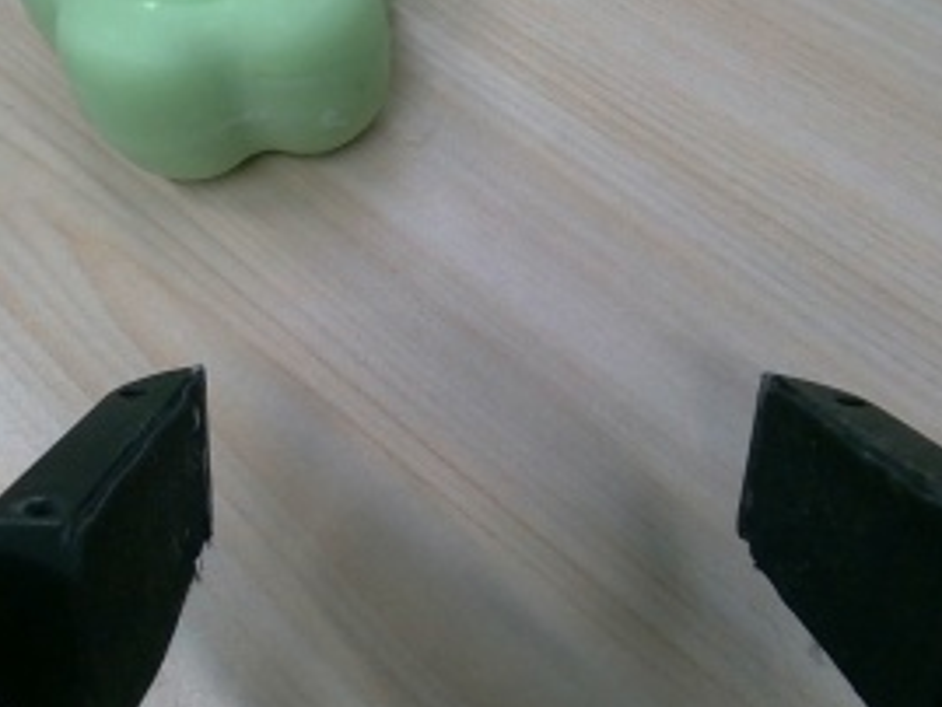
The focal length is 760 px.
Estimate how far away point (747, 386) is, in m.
0.127
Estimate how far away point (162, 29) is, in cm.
11.1
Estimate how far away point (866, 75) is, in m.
0.143
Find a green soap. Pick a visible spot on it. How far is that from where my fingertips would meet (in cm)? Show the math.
Where the fingertips would meet: pixel (461, 400), depth ≈ 11.2 cm
Green soap: pixel (218, 36), depth ≈ 11.2 cm
Ahead = object depth - fingertip depth = 11.2 - 11.2 = 0.0 cm
Right of the fingertips ≈ -3.6 cm
Down from the fingertips ≈ -5.4 cm
Distance = sqrt(ahead^2 + right^2 + down^2) = sqrt(0.0^2 + (-3.6)^2 + (-5.4)^2) = 6.5 cm
